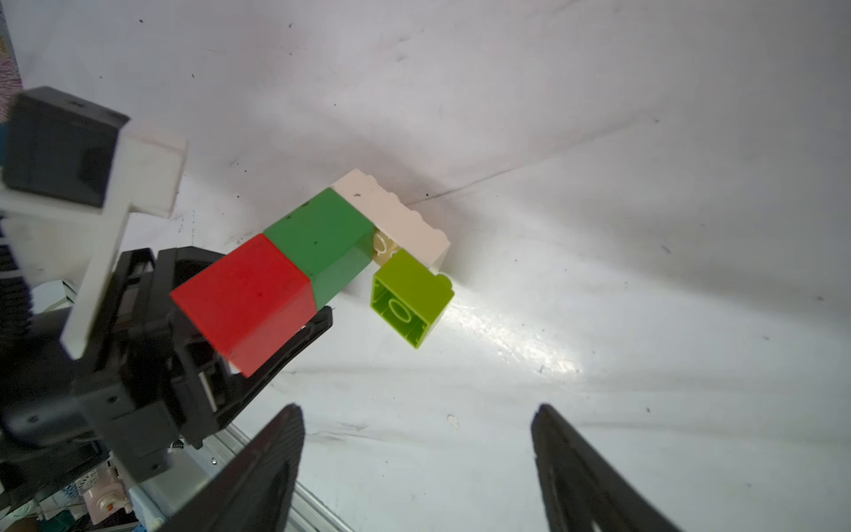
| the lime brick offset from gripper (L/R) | 0.003 metres left |
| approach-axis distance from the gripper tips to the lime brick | 0.044 metres |
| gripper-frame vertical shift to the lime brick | 0.018 metres up |
